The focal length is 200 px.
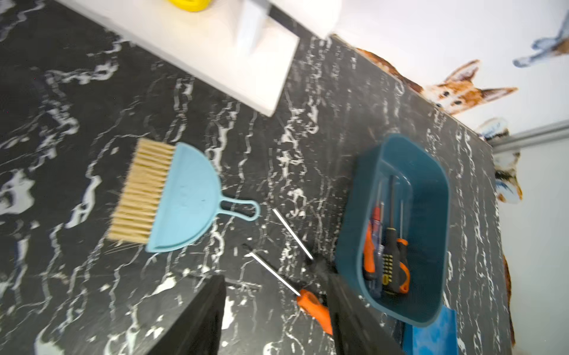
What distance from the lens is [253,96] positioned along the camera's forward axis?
0.29 meters

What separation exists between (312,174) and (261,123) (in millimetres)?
110

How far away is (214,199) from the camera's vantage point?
252 millimetres

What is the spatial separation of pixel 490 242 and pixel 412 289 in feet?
1.08

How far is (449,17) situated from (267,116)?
1.277ft

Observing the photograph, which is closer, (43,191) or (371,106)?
(43,191)

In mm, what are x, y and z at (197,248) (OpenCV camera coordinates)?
(-97, 84, 240)

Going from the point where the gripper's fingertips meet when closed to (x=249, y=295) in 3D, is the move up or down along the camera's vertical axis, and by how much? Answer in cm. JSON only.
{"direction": "down", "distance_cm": 9.4}

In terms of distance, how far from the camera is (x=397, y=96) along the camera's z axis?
444mm

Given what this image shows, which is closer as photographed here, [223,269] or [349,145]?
[223,269]

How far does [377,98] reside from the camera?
0.42 meters

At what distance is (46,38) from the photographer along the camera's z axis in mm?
222

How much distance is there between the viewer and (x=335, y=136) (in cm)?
35.4

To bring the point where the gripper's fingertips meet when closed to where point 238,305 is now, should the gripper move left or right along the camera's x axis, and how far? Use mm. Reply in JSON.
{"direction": "left", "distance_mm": 49}

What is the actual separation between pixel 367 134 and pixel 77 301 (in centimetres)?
45.5

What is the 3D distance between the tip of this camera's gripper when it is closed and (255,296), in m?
0.19

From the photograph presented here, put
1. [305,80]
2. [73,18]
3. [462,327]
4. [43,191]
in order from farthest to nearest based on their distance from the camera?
[462,327] > [305,80] > [73,18] > [43,191]

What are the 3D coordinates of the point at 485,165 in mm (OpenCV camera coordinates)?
(557, -20, 532)

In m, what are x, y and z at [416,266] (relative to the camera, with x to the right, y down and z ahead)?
(0.231, 0.144, 0.332)

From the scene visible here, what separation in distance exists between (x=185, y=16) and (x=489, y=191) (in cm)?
76.0

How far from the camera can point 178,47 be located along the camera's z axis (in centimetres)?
26.2

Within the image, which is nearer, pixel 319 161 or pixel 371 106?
pixel 319 161

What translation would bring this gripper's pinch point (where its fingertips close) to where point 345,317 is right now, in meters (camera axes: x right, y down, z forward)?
(0.025, 0.001, -0.020)

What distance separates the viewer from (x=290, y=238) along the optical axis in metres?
0.29

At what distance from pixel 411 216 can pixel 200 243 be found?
37.4 cm

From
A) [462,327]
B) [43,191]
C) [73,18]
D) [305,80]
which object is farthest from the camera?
[462,327]

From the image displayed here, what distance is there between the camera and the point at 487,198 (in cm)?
50.7
